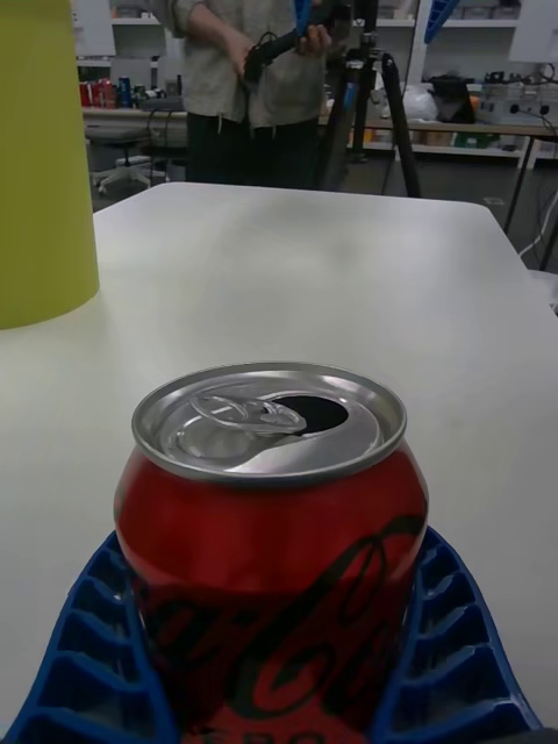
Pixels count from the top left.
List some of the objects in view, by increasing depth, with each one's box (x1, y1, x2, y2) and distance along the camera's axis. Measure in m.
- yellow-green cylinder: [0, 0, 99, 329], 0.385 m
- clear plastic bag: [382, 85, 438, 121], 2.132 m

